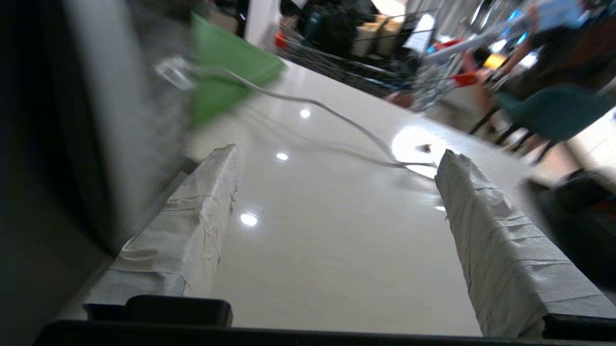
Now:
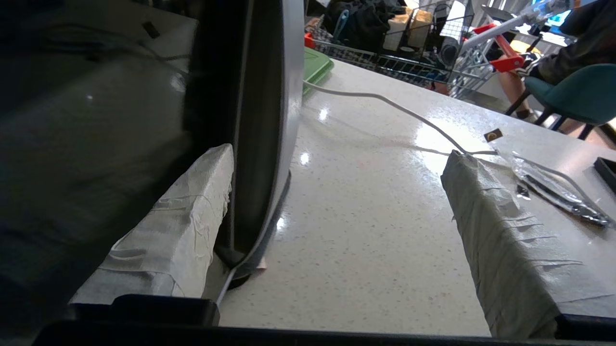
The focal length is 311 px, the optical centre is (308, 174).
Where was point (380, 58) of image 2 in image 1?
[347, 64]
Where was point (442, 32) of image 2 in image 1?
[406, 44]
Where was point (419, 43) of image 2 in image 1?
[386, 51]
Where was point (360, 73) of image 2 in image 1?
[311, 77]
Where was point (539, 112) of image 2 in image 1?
[506, 127]
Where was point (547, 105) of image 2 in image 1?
[516, 121]
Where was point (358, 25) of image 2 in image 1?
[328, 29]
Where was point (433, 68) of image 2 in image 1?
[398, 78]
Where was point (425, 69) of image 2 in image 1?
[389, 78]
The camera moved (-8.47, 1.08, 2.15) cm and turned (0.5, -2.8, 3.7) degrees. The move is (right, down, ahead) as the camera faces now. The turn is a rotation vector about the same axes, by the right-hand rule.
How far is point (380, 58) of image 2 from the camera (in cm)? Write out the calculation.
In image 1: (347, 64)
Lens distortion: small
Without the rotation = (347, 64) rotated by (-0.5, 2.8, -3.7) degrees = (355, 64)
Disparity in x = 355 - 380 = -25 px
Pixels from centre = 355 - 308 = 47 px
Depth = (focal length * move right - pixels from centre * move ahead) / disparity = (311 * (-8.47) - 47 * 2.15) / (-25) = (-2634.17 - 101.05) / (-25) = -2735.22 / (-25) = 109.4 cm
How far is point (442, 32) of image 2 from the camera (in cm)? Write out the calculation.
In image 1: (406, 44)
Lens distortion: small
Without the rotation = (406, 44) rotated by (-0.5, 2.8, -3.7) degrees = (414, 38)
Disparity in x = 414 - 442 = -28 px
Pixels from centre = 414 - 308 = 106 px
Depth = (focal length * move right - pixels from centre * move ahead) / disparity = (311 * (-8.47) - 106 * 2.15) / (-28) = (-2634.17 - 227.9) / (-28) = -2862.07 / (-28) = 102.2 cm
